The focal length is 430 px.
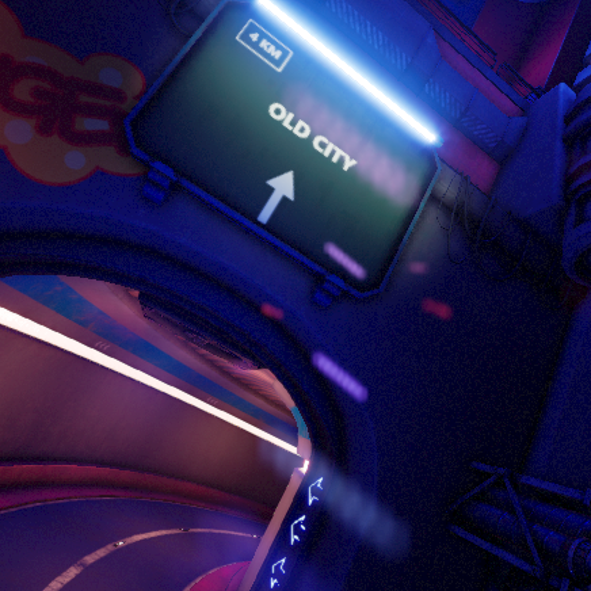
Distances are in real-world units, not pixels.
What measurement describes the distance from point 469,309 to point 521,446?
488 cm

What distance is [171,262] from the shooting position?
45.7ft

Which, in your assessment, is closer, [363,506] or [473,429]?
[363,506]

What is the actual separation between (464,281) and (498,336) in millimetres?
2241

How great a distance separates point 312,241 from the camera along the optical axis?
39.0ft

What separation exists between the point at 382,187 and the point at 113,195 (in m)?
7.24

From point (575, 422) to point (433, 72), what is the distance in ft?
45.4

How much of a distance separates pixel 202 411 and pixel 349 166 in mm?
34252

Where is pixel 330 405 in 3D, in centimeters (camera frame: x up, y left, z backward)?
(-377, -123, -1457)

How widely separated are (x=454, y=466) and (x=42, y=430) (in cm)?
2422

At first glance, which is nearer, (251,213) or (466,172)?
(251,213)

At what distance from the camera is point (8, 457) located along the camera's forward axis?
82.4 feet

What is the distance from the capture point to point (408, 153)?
13.3 m

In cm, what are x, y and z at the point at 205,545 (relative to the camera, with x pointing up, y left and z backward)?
(-1778, 623, -3107)

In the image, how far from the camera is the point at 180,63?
459 inches

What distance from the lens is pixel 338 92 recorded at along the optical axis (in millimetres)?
12901

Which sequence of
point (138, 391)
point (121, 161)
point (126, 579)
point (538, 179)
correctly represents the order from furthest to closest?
point (138, 391) > point (126, 579) > point (538, 179) > point (121, 161)

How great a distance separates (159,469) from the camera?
3935 cm

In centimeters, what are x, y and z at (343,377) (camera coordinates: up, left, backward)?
(-242, -146, -1260)

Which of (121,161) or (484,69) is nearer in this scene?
(121,161)

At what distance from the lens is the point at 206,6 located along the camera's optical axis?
41.1 ft

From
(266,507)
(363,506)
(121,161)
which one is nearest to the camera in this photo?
(121,161)

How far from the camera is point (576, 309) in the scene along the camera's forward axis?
49.1 feet
